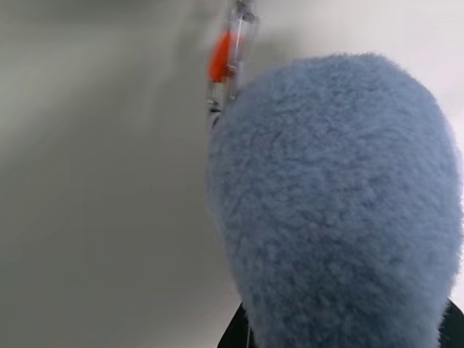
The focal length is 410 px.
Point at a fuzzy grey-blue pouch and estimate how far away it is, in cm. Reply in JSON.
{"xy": [339, 234], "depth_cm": 5.7}
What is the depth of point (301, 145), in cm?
6.0
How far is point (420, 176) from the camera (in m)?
0.06
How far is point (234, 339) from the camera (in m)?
0.07
